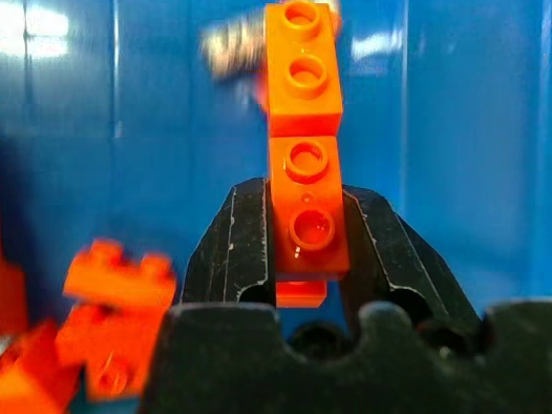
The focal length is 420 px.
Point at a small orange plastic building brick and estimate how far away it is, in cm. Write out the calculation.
Position in the image: (303, 82)
Edge pixels: (266, 70), (336, 65)
Apparent span = √((336 − 266)² + (70 − 65)²) = 70 px
Real span ≈ 1.7 cm
Depth = focal length × real span / apparent span = 420 × 1.7 / 70 = 10.2 cm
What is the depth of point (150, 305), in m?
0.121
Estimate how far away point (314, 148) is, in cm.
9.6
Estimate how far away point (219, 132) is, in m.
0.137
